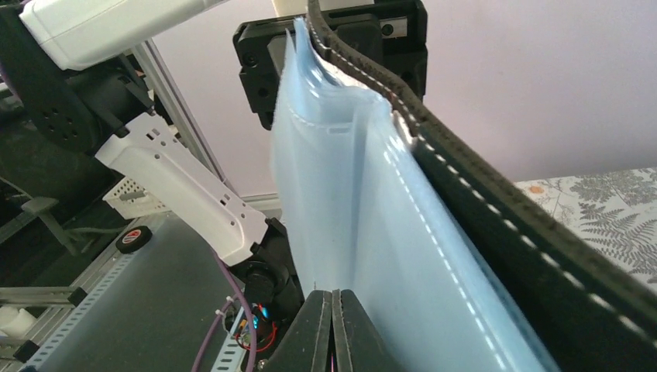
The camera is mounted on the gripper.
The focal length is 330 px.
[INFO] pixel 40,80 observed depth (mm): 285
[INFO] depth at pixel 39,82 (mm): 286
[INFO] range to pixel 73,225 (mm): 1805
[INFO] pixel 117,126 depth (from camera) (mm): 318
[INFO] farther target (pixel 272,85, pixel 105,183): pixel 105,183
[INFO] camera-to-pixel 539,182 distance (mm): 581
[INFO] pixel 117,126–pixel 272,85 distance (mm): 233
